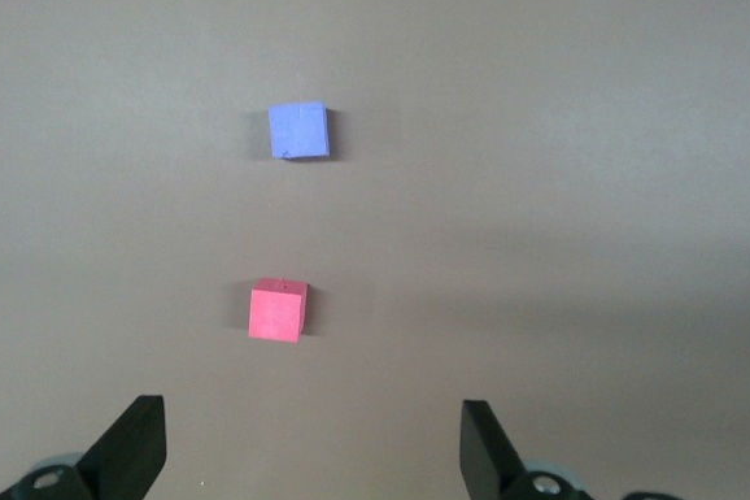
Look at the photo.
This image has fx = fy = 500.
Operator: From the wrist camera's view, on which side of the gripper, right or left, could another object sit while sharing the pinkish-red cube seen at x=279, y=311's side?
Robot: Left
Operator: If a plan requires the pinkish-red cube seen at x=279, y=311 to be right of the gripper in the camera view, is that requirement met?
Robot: No
